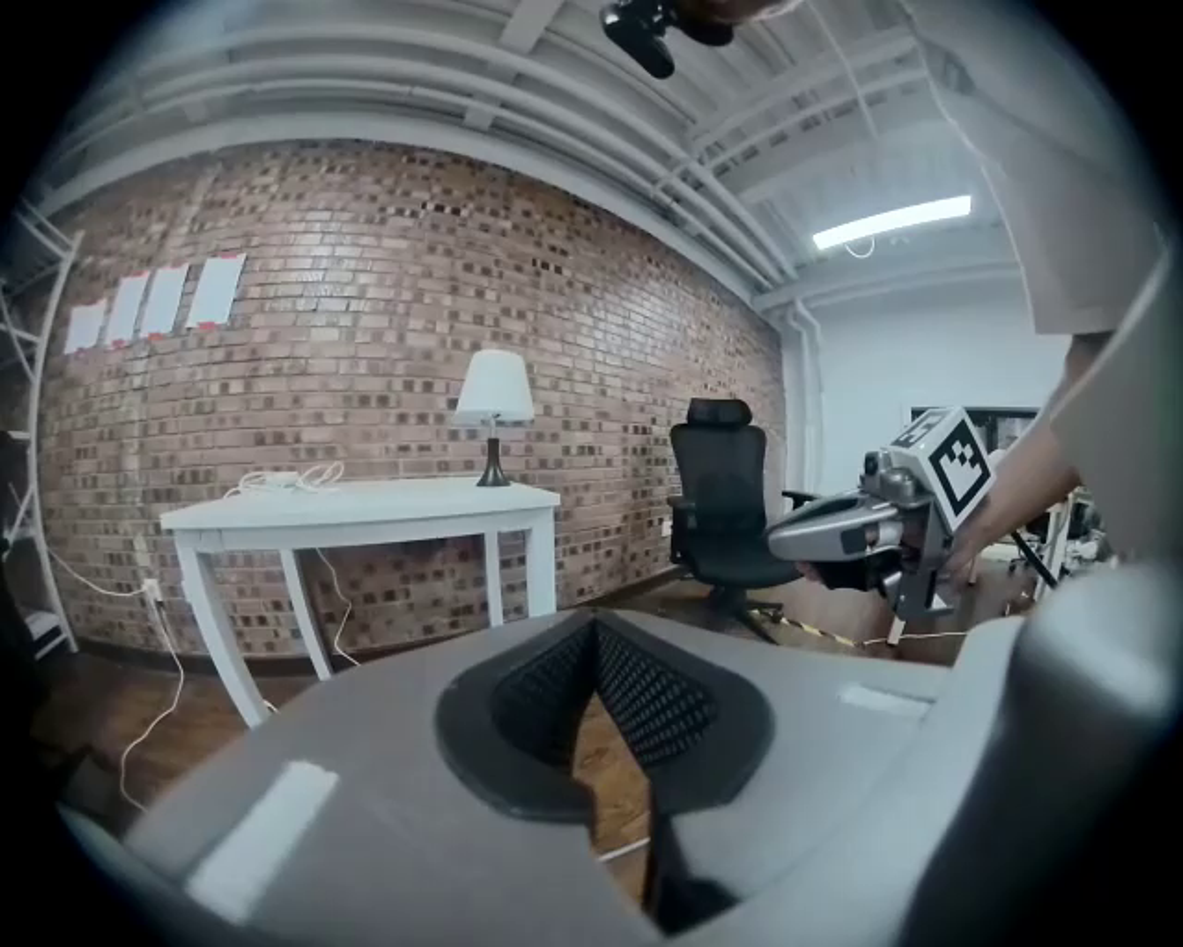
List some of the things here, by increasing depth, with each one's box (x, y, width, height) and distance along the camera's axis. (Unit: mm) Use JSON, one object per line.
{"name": "white table lamp", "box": [453, 350, 81, 136], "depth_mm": 660}
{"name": "black office chair", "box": [669, 400, 131, 244], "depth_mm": 1329}

